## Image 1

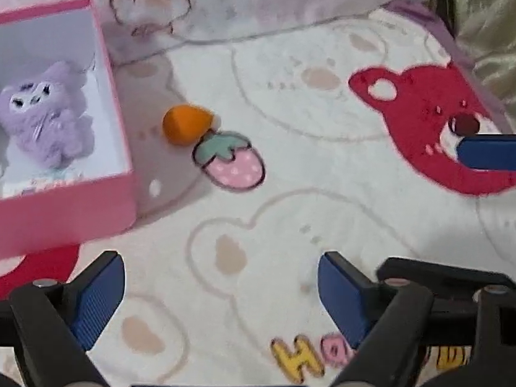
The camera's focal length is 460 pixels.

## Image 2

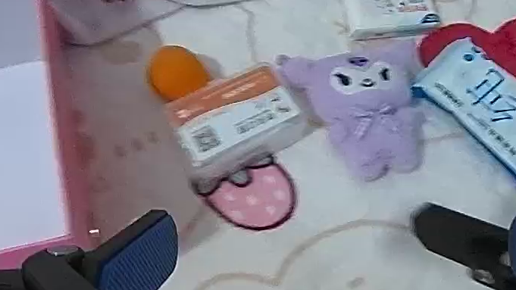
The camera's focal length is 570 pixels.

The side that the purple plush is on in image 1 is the left.
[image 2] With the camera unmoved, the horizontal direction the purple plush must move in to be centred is left.
